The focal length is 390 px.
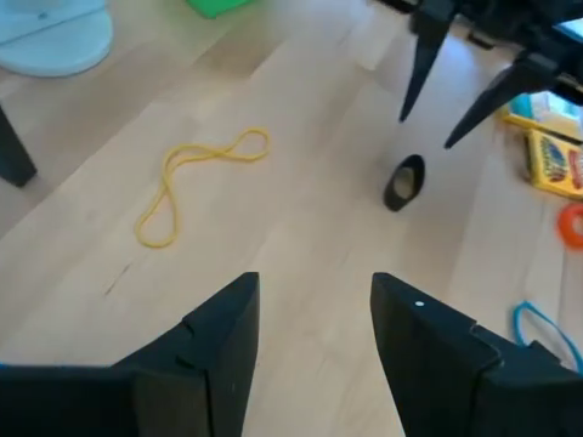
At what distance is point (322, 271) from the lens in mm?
288

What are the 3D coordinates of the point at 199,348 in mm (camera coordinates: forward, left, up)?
(63, 15, -21)

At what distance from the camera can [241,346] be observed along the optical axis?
7.7 centimetres

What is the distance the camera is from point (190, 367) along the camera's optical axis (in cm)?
5.7

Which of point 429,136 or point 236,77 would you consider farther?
point 429,136

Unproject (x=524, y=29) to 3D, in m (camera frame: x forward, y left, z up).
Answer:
(0.273, -0.159, 0.129)

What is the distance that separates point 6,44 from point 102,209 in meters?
0.157

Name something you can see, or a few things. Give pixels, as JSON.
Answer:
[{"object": "thin yellow rubber band", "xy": [168, 181]}]

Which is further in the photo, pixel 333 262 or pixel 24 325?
pixel 333 262

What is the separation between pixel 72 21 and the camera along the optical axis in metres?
0.320

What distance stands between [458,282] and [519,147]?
0.635 feet

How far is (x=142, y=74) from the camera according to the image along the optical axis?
0.329 m

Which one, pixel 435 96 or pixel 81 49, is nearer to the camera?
pixel 81 49

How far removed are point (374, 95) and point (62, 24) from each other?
28.5 centimetres

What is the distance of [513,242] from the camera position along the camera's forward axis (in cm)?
35.2

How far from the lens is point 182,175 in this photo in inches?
11.57

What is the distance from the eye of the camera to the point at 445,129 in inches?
15.77

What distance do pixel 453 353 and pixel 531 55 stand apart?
28.1 centimetres
